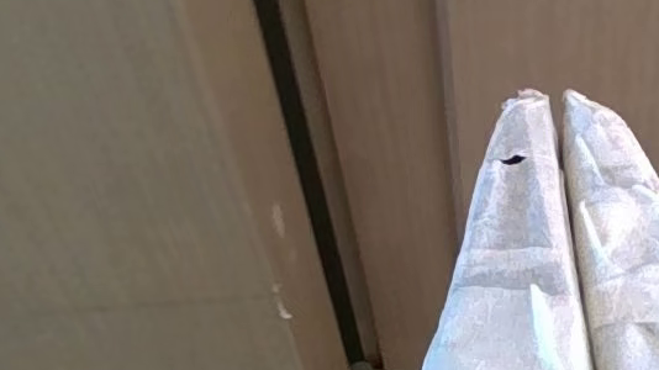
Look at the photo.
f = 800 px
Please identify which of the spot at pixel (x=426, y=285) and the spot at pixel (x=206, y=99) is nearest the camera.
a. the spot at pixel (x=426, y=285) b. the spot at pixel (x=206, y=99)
b
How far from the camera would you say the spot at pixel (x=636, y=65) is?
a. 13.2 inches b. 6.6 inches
a
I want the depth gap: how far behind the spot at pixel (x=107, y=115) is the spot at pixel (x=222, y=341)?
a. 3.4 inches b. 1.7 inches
a
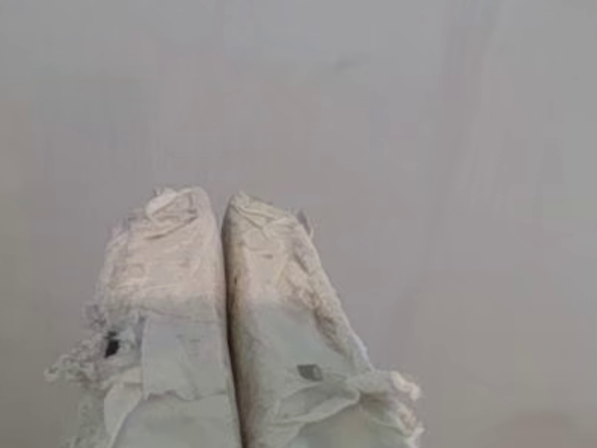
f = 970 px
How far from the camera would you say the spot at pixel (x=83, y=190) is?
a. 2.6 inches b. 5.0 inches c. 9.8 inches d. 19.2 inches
d
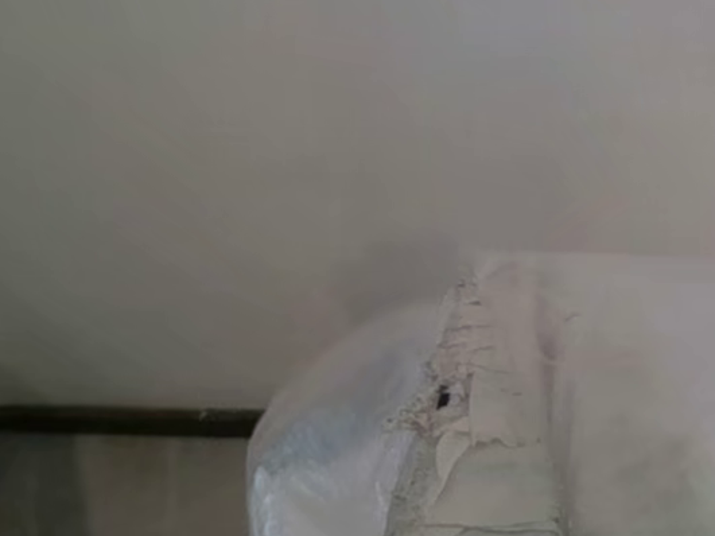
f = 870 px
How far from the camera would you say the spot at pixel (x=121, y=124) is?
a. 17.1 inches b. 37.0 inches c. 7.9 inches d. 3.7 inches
a
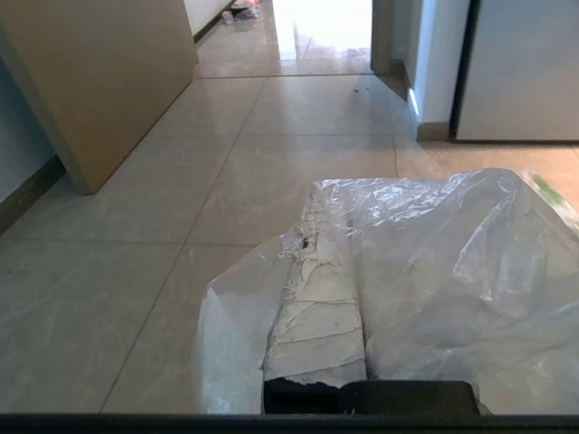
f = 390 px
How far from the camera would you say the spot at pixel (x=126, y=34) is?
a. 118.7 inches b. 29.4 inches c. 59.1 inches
c
